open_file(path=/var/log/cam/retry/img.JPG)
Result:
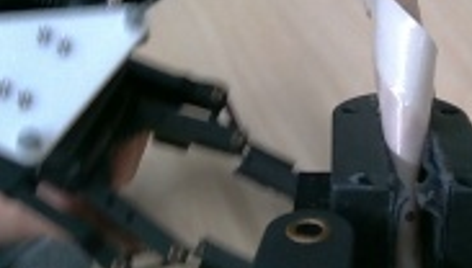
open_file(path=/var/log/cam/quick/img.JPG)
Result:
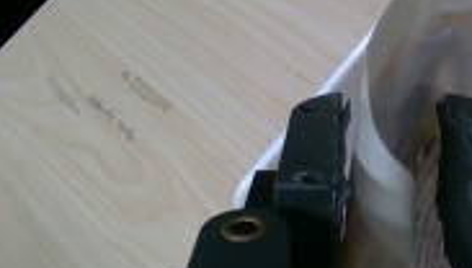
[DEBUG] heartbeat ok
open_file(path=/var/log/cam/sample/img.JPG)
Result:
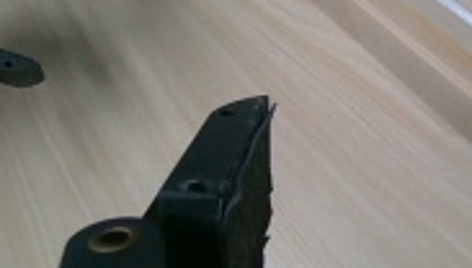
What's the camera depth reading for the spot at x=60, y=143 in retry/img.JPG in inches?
The spot at x=60, y=143 in retry/img.JPG sits about 9.2 inches away.

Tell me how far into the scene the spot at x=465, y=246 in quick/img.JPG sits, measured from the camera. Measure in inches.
I'd estimate 3.2 inches.

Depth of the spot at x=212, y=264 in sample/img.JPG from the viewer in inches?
Estimated at 2.9 inches.

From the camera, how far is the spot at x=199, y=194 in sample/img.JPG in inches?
2.9 inches or so.

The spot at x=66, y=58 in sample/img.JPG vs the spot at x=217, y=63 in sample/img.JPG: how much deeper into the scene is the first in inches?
Looks like 2.9 inches.

